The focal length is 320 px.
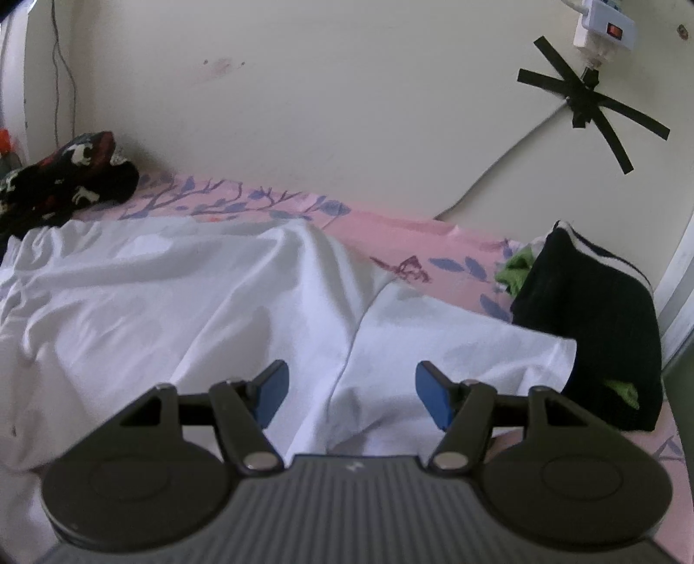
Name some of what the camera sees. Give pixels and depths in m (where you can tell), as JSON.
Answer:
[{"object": "taped cable", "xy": [581, 103]}, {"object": "dark striped garment", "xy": [594, 329]}, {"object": "wall", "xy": [347, 108], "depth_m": 0.316}]

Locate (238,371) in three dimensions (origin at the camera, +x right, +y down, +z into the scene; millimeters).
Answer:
(-75, 52, 202)

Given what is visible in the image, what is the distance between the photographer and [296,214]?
40.0 cm

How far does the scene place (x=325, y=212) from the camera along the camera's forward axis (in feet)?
1.293

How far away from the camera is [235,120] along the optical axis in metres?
0.371

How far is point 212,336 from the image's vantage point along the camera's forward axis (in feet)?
0.731

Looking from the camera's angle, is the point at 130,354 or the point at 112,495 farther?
the point at 130,354

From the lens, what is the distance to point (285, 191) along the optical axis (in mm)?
403

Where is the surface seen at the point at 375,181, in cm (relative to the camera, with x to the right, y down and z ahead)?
(2.6, -12.4, 35.2)

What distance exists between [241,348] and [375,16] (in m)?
0.341

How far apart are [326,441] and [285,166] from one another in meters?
0.333

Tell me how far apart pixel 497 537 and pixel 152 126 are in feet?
2.046

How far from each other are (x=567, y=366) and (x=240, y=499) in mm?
172

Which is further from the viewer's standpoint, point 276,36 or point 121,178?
point 121,178

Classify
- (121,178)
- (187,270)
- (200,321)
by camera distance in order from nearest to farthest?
1. (200,321)
2. (187,270)
3. (121,178)

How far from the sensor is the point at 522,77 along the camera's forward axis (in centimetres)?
22.9

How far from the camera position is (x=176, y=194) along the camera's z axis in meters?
0.445

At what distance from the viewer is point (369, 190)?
36.0cm
